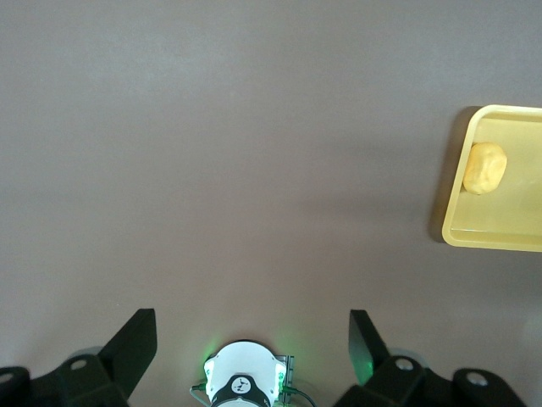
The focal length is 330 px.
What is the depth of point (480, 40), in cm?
52.9
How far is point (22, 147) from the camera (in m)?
0.611
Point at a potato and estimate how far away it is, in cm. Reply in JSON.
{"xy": [484, 166], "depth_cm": 55.2}
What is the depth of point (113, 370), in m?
0.115
